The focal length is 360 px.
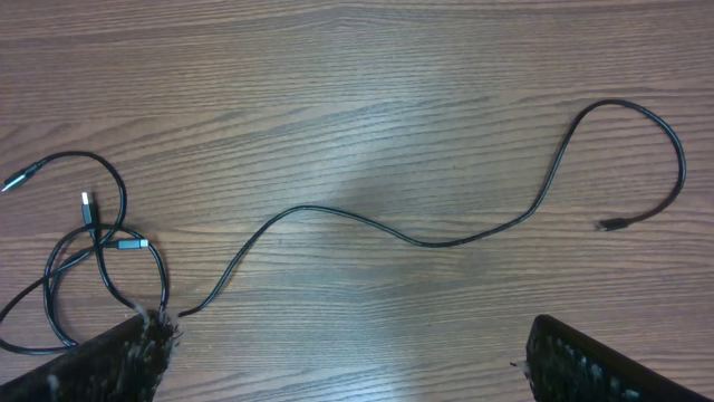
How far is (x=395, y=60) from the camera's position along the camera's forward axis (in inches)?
14.74

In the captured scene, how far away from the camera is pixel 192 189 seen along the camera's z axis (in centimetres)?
38.5

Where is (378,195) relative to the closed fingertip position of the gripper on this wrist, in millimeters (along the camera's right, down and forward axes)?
(26, -38, 287)

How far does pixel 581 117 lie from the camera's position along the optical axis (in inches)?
14.64

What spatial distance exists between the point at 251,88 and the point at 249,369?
0.991 feet

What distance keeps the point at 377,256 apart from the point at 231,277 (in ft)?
0.521

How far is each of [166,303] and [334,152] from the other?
24.5cm

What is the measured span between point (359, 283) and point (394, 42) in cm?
25.4

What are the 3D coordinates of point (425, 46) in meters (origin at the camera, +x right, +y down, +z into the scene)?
(0.074, -0.158, 0.373)

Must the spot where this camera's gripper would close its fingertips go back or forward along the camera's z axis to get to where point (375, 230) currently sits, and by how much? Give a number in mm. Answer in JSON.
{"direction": "forward", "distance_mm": 289}

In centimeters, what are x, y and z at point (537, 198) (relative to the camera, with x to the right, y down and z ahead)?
(19.2, -0.1, 37.8)

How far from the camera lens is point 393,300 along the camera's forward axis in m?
0.387

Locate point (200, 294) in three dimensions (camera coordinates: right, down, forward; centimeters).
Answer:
(-16.7, 10.3, 39.1)

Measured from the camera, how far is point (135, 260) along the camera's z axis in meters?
0.390

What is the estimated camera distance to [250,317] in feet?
1.284

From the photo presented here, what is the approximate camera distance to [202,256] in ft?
1.275

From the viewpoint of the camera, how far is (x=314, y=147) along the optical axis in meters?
0.381

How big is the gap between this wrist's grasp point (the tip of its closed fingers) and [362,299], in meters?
0.302

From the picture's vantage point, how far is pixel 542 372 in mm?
88

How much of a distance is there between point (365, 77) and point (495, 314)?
0.939 ft

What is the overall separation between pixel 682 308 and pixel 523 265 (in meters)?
0.175

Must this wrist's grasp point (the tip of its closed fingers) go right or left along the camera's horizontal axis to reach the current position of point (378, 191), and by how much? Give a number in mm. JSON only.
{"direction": "right", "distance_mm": 26}
